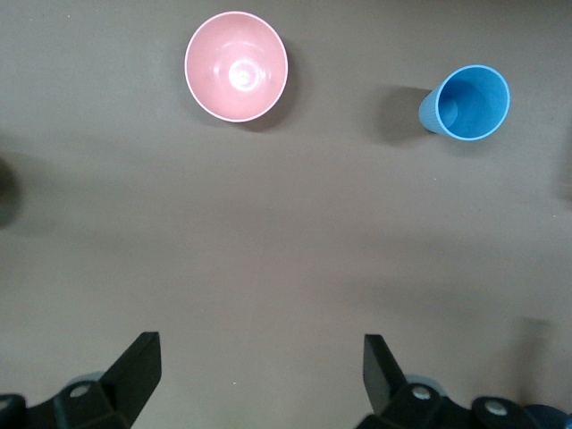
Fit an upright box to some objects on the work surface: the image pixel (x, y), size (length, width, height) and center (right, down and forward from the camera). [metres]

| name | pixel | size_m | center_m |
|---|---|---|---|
| blue cup | [472, 103] | [0.088, 0.081, 0.102] | [0.217, -0.140, 0.443] |
| pink bowl | [236, 63] | [0.132, 0.131, 0.051] | [-0.064, -0.197, 0.476] |

